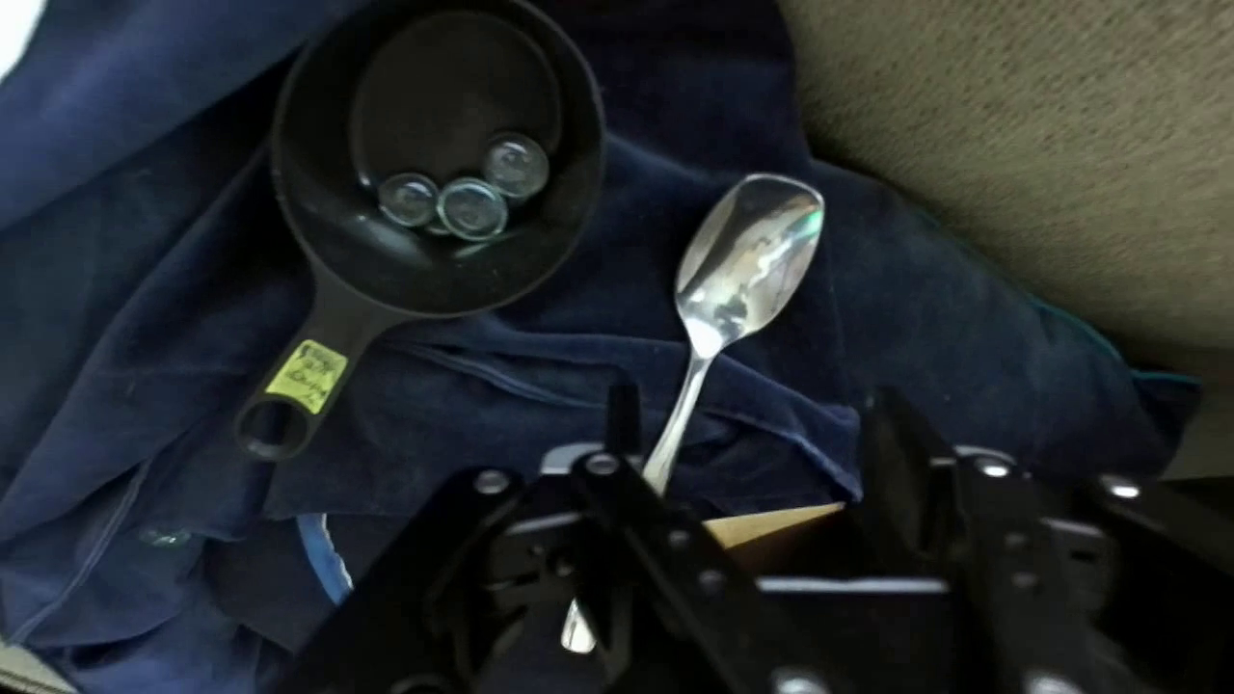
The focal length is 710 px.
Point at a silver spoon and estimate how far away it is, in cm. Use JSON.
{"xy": [747, 258], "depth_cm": 21.5}
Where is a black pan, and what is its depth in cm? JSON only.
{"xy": [435, 73], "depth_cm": 20.2}
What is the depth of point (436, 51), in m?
0.198
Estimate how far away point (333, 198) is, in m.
0.202
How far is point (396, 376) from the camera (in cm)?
23.5
